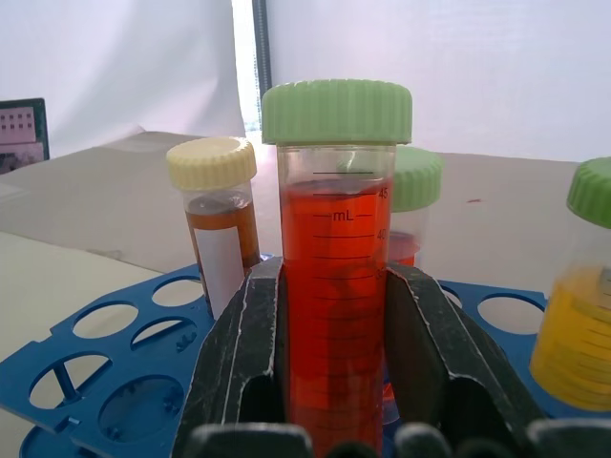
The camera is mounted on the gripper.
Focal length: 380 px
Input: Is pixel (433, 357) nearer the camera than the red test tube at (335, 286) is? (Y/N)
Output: Y
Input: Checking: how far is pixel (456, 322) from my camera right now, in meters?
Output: Estimated at 0.067 meters.
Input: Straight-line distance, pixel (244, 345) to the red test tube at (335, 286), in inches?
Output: I'd say 1.1 inches.
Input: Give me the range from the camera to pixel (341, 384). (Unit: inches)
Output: Roughly 3.5 inches.
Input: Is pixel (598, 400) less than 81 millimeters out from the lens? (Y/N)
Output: N
